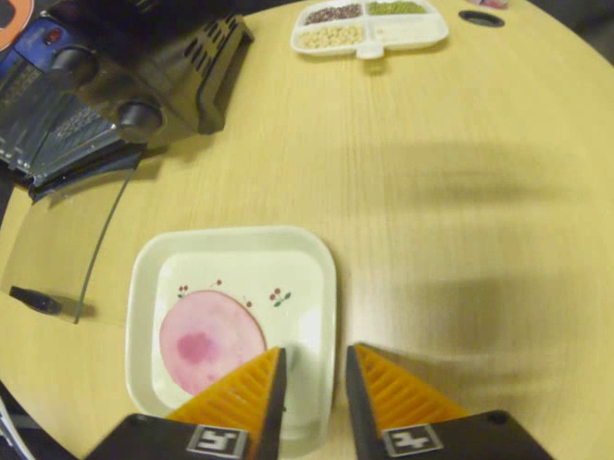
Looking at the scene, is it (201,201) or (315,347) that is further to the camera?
(201,201)

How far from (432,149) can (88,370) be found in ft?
1.197

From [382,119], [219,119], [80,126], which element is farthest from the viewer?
[80,126]

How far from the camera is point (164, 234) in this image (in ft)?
0.641

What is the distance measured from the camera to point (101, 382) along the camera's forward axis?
0.191 m

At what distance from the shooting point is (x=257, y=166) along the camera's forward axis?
0.212m

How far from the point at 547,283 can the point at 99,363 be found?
0.347 m

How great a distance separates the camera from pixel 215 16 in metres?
0.218

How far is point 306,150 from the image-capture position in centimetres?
20.3

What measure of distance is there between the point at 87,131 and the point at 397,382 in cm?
40.3

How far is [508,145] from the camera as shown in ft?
0.510

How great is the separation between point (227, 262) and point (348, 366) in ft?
0.348

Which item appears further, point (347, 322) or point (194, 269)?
point (194, 269)

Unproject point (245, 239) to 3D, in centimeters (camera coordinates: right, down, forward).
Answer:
(-3.7, 0.6, 18.1)

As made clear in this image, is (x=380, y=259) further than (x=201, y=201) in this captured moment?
No

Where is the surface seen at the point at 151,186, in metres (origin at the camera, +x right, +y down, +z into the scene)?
(-0.143, -0.046, 0.247)

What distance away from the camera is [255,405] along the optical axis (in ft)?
0.295

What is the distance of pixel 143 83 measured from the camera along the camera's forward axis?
0.154 m

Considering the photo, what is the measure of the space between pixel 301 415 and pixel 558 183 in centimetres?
22.1

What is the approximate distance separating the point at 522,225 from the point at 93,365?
364 millimetres

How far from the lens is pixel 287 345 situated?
15.6 centimetres

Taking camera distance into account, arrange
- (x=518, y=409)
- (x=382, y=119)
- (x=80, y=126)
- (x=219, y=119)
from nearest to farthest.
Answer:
(x=518, y=409) < (x=382, y=119) < (x=219, y=119) < (x=80, y=126)

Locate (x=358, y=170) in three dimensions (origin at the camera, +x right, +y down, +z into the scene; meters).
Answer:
(0.033, -0.042, 0.183)
